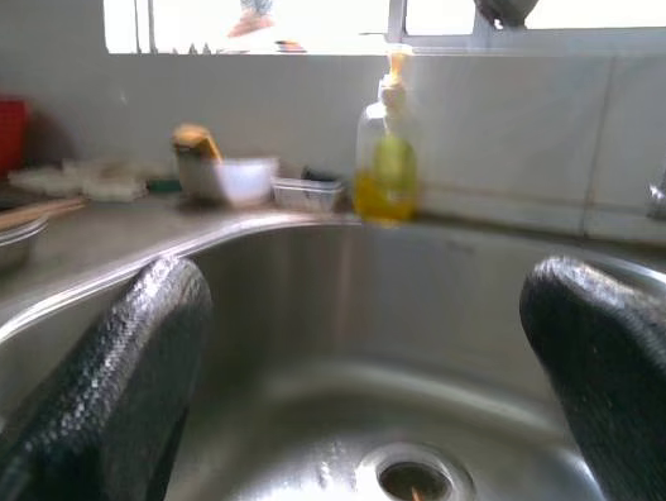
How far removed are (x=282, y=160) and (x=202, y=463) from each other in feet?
1.241

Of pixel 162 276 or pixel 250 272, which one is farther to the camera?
pixel 250 272

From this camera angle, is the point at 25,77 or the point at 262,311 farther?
the point at 25,77

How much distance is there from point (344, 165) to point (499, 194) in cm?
18.9

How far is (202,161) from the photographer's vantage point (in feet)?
1.921

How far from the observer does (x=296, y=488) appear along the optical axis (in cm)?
47.5

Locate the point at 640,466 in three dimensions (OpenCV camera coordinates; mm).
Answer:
(41, 29, 71)

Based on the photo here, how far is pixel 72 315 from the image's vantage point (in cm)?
34.0

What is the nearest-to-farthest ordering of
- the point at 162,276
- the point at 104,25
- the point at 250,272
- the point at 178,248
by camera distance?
1. the point at 162,276
2. the point at 178,248
3. the point at 250,272
4. the point at 104,25

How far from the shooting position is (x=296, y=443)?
0.528 meters

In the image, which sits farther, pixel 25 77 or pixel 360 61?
pixel 25 77

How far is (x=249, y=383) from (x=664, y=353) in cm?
51.7

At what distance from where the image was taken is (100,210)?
569 mm

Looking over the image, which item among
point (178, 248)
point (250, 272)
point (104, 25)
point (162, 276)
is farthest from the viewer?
point (104, 25)

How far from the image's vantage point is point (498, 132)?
1.851ft

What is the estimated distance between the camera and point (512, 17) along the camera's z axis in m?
0.343

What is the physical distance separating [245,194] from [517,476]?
0.411 meters

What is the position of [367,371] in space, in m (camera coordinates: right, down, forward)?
(0.039, 0.141, 0.609)

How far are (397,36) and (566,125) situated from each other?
25.5 cm

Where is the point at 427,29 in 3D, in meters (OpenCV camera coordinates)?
(0.122, -0.285, 0.654)

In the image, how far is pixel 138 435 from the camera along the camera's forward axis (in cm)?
6.7

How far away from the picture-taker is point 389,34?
0.669 m

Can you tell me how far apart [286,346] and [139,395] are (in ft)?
1.730
